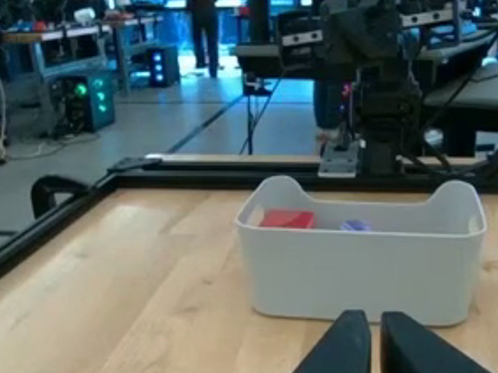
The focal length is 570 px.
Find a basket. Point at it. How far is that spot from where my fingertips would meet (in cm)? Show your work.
Where the fingertips would meet: pixel (370, 330), depth ≈ 11.0 cm
Basket: pixel (396, 268), depth ≈ 43.2 cm
Forward = object depth - fingertip depth = 43.2 - 11.0 = 32.2 cm
Right of the fingertips ≈ 5.0 cm
Down from the fingertips ≈ 0.9 cm
Total distance = √(forward² + right² + down²) = √(32.2² + 5.0² + 0.9²) = 32.6 cm
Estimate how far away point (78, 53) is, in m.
4.207
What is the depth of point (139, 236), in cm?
65.1
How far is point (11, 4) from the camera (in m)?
3.711
